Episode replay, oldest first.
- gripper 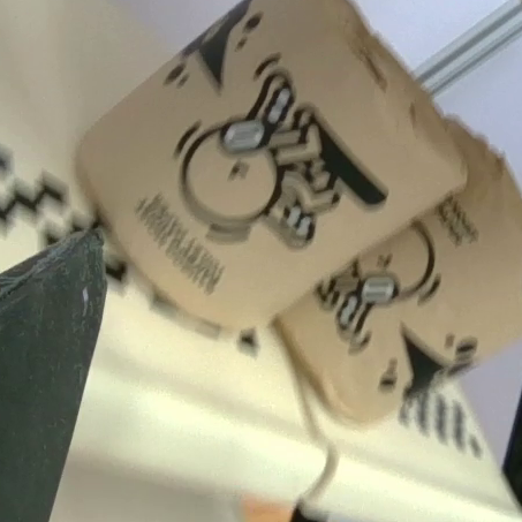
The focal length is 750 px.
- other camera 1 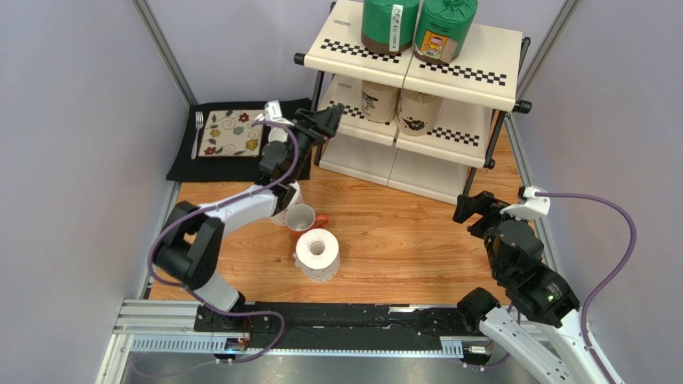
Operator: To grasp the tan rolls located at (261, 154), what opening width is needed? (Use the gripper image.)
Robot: 12 centimeters.
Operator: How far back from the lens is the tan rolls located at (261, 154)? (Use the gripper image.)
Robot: 25 centimeters.
